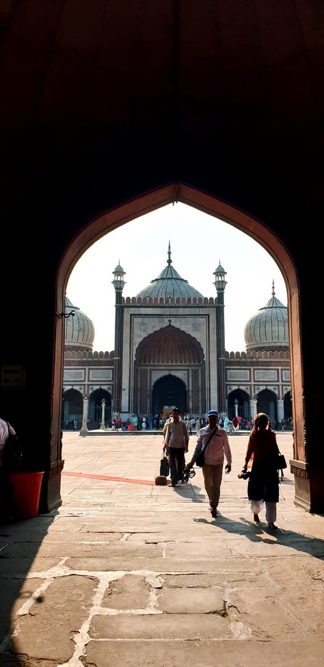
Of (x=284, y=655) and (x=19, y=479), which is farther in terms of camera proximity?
(x=19, y=479)

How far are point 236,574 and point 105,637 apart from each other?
1.19m

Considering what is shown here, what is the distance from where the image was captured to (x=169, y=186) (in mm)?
6348

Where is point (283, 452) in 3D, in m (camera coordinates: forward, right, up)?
(13.07, 3.29, -3.23)

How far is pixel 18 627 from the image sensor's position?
2.49m

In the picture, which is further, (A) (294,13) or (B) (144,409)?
(B) (144,409)

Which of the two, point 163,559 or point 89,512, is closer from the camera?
point 163,559

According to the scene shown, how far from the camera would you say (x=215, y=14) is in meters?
4.86

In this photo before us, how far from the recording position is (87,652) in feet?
7.33

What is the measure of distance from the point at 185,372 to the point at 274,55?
27.6 meters

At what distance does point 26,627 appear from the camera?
2.49 meters

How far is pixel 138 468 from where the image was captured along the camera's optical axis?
31.2 feet

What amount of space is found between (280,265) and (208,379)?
2550cm

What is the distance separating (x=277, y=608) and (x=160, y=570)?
0.91m

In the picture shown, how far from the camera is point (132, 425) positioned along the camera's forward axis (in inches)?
1083

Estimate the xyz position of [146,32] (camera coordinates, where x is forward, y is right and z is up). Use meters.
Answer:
(5.00, -0.16, 3.12)

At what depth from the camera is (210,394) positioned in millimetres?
31297

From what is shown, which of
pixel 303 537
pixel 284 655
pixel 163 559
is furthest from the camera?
pixel 303 537

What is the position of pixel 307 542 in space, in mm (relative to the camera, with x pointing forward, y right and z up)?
(4117, 1241, -1781)

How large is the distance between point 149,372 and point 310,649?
2992 centimetres

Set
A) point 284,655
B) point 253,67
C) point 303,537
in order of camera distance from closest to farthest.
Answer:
point 284,655, point 303,537, point 253,67

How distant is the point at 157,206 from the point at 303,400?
342 cm

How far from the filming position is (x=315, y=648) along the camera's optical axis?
2271 mm
